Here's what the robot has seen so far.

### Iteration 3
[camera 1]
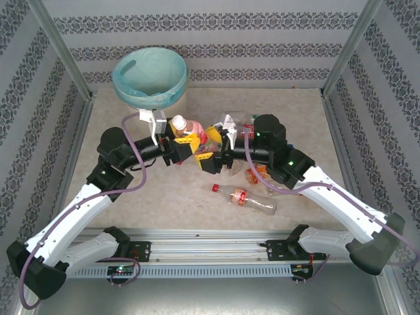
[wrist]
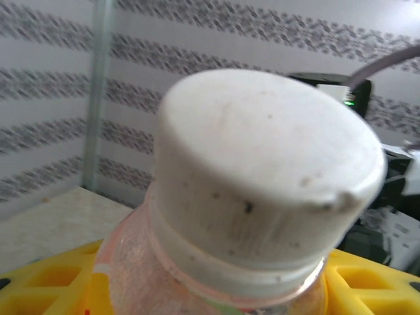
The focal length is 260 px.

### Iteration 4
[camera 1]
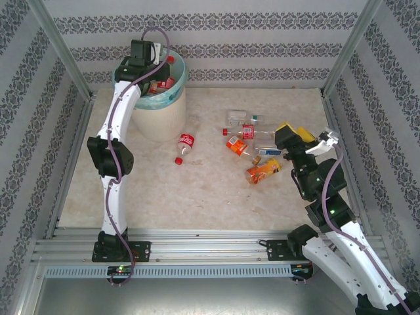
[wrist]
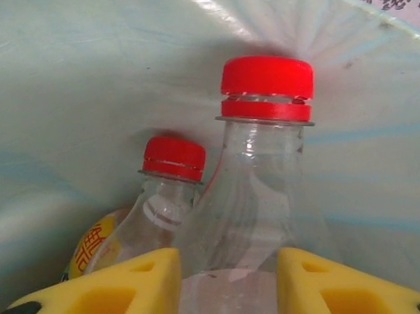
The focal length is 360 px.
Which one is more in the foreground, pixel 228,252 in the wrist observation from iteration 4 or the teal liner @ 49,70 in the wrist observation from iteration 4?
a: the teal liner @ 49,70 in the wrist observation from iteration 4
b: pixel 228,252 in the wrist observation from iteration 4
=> b

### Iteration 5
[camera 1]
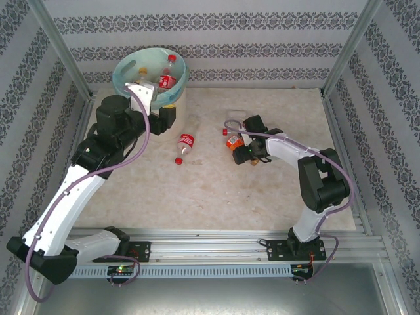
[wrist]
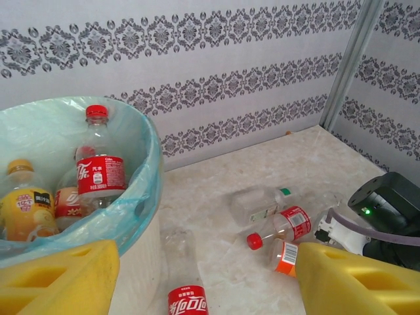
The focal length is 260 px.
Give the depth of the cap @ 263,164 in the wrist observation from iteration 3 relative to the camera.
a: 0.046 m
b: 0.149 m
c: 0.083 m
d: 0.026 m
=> a
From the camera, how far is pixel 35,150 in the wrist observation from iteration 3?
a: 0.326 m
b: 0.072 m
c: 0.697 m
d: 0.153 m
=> c
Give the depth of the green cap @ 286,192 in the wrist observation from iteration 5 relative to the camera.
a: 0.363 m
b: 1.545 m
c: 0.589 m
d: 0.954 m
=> c
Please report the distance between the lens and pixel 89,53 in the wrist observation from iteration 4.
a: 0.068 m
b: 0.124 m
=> b
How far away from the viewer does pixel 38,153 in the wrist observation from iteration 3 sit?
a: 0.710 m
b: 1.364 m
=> a
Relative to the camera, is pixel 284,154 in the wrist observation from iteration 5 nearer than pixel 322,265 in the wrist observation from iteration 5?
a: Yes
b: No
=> b
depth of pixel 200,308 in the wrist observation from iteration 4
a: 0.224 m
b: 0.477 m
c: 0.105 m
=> c
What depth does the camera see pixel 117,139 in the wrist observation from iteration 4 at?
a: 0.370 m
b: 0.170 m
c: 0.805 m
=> b
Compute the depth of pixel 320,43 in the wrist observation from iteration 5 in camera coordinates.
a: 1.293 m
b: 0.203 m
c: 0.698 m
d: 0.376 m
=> c
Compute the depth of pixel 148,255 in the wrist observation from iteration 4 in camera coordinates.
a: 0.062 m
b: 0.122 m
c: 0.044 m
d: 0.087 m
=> d
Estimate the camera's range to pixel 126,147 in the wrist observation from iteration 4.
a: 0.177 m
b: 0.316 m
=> a
